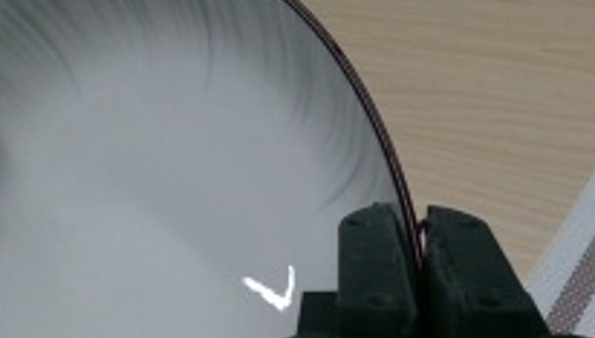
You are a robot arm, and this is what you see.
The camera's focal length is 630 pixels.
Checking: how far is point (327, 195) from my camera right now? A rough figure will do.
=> 13 centimetres
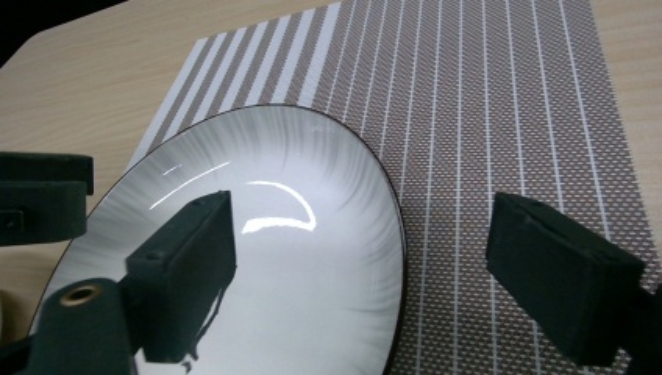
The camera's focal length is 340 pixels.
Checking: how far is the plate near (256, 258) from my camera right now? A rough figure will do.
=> 17 centimetres
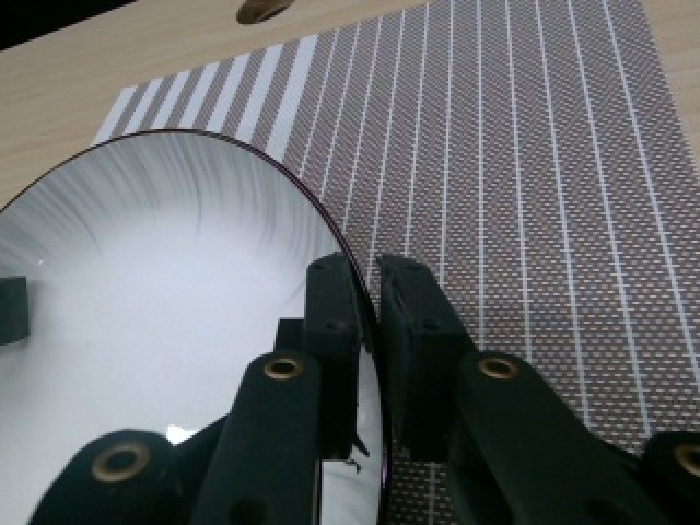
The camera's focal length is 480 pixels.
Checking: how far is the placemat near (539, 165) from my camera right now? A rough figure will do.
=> 17 centimetres
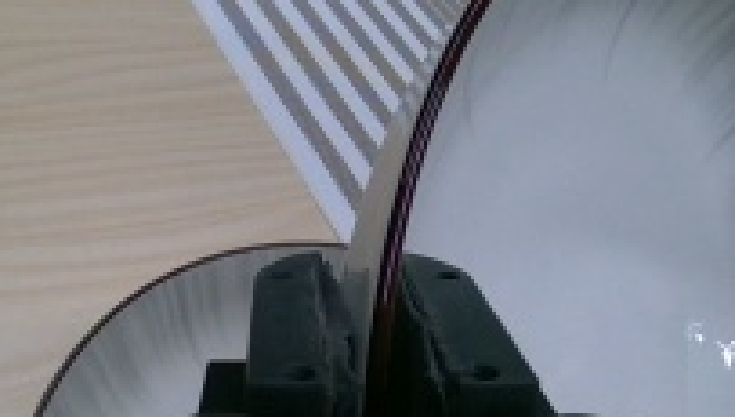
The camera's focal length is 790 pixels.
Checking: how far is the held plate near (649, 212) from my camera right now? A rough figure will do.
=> 18 centimetres
